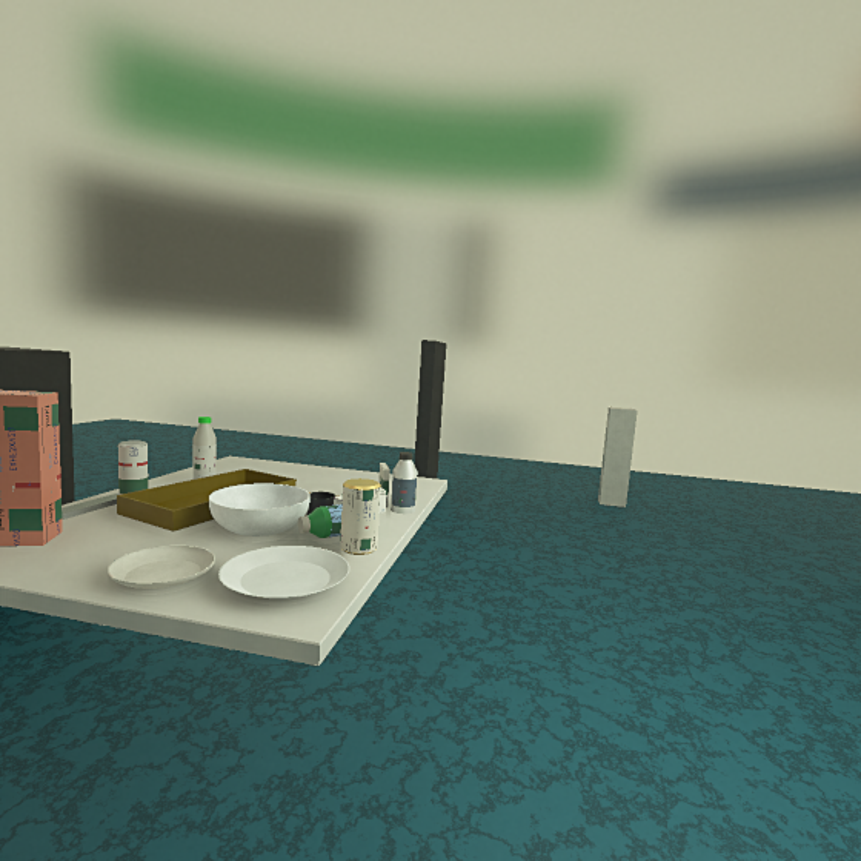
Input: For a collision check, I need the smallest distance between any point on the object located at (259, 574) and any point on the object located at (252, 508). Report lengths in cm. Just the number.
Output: 8
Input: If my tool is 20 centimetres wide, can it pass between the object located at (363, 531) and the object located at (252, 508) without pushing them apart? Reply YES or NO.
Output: NO.
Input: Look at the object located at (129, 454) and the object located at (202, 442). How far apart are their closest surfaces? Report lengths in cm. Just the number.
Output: 17
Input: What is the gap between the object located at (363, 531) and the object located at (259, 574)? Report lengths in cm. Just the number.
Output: 5
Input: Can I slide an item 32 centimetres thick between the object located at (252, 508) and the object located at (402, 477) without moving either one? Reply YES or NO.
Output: NO.
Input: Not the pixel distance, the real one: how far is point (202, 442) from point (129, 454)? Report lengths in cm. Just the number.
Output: 22
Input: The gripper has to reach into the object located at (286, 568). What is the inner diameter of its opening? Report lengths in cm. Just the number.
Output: 18
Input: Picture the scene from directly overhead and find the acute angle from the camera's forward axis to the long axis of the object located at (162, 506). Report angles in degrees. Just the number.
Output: 26
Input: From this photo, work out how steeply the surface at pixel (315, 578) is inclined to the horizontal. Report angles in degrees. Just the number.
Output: 1
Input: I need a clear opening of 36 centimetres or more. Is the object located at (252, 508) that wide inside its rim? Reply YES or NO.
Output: NO.
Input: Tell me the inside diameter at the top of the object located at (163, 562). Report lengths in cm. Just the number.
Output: 14
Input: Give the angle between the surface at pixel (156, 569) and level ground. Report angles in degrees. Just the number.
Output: 1
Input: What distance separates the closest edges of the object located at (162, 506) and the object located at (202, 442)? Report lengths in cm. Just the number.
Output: 5
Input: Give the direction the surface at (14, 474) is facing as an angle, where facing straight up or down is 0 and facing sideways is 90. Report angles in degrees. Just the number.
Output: 90
